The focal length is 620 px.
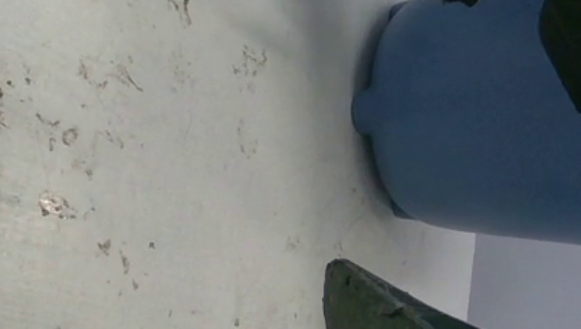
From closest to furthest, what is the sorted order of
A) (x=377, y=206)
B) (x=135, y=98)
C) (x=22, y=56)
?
(x=22, y=56) → (x=135, y=98) → (x=377, y=206)

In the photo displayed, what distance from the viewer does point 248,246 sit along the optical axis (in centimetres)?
38.9

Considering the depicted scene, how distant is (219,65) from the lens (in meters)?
0.364

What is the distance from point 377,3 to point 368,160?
13.3 cm

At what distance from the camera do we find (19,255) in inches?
9.50

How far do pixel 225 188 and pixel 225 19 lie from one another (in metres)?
0.099

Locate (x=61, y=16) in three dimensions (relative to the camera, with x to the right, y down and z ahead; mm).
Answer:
(-100, -66, 263)

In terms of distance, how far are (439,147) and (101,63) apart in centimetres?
27.7

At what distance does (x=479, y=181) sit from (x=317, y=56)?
14.6 centimetres

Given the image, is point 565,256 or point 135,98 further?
point 565,256

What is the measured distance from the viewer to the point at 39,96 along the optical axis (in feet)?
0.828

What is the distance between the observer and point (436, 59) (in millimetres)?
484

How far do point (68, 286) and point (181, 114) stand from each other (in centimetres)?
11.5

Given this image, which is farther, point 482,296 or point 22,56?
point 482,296

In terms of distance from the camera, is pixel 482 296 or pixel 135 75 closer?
pixel 135 75

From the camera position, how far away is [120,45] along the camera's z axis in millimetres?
294

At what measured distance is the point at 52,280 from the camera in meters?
0.256

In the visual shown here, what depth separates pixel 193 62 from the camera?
343 millimetres

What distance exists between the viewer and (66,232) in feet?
0.866

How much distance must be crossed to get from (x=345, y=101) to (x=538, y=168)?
14.1 centimetres

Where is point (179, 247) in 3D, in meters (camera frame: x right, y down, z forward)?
(-0.060, 0.045, 0.331)

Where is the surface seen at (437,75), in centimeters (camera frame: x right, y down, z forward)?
(10.1, -6.3, 47.9)

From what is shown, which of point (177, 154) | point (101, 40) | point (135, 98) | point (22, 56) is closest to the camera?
point (22, 56)
